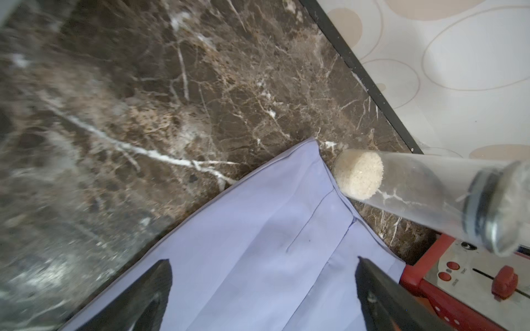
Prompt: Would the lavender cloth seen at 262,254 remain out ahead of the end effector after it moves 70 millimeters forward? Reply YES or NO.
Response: YES.

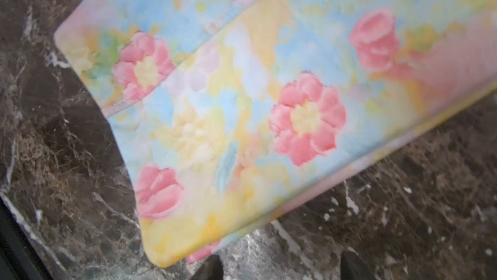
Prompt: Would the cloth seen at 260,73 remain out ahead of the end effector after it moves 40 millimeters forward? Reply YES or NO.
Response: YES.

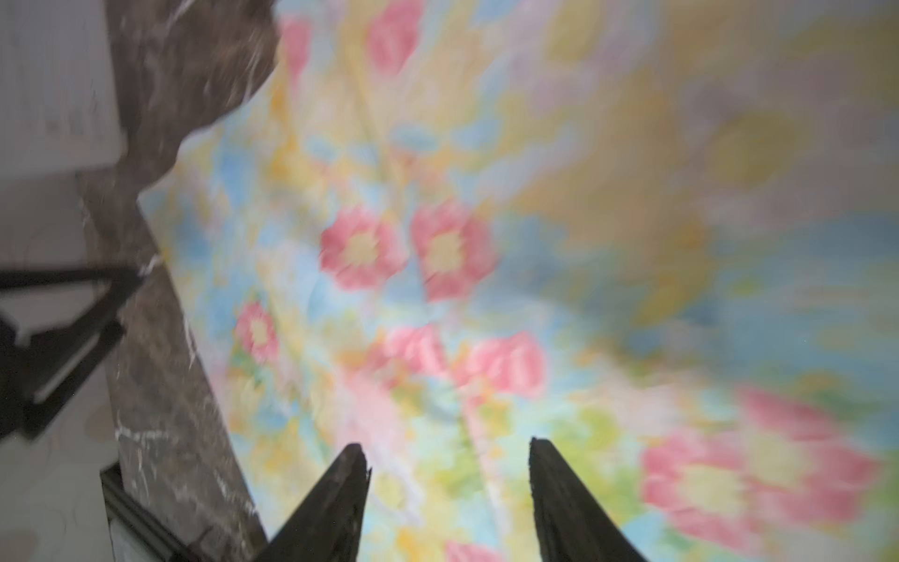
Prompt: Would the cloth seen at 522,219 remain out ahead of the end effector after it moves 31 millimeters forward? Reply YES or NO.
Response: YES.

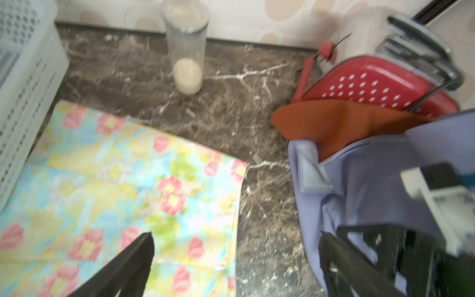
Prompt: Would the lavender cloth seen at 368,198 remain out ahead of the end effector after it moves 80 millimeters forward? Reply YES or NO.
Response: YES.

